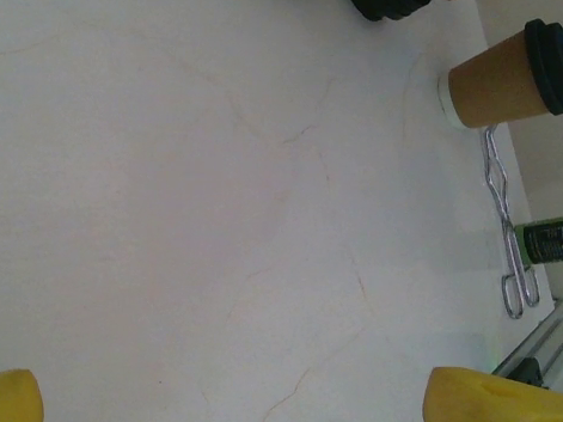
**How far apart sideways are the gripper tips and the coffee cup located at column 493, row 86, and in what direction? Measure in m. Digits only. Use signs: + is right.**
0.245

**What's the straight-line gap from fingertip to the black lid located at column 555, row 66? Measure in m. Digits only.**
0.439

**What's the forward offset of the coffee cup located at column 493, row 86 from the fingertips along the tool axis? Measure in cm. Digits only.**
37.4

